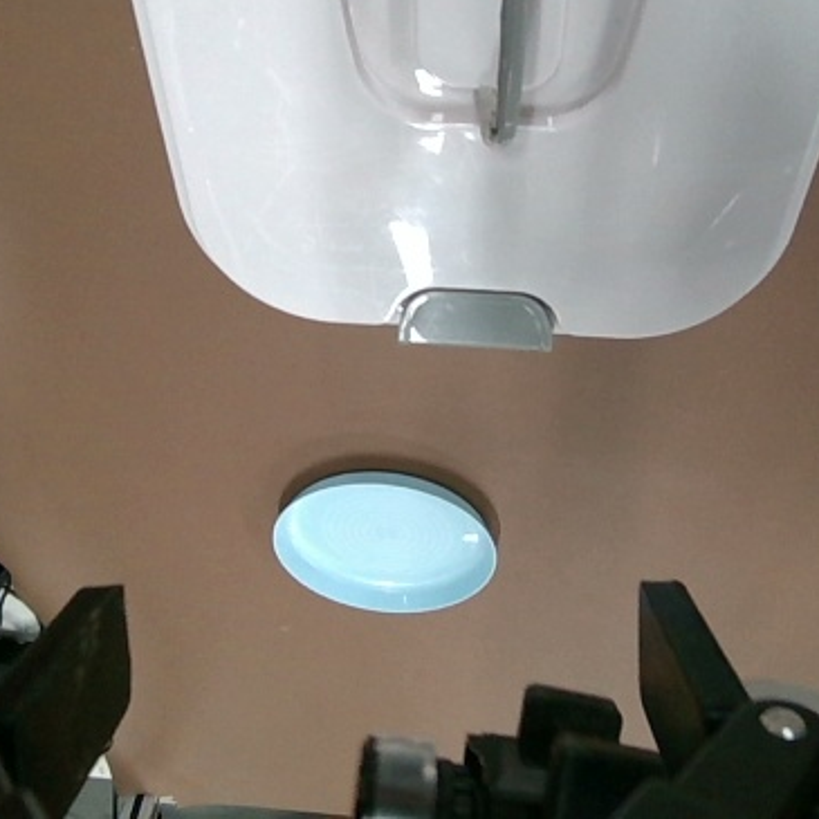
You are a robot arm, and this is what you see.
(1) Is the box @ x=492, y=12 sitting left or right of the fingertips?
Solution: Right.
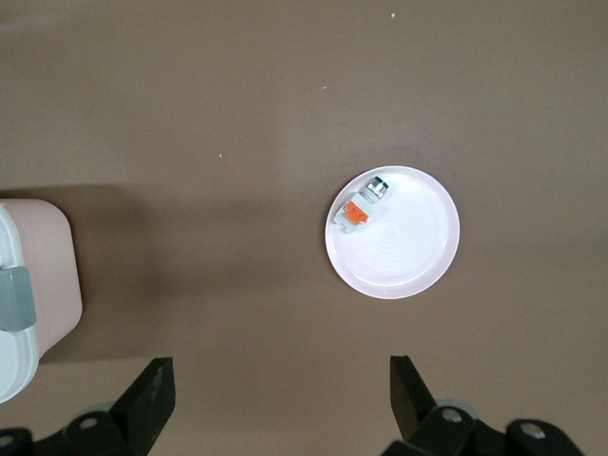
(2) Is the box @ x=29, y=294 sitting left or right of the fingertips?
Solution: Left.
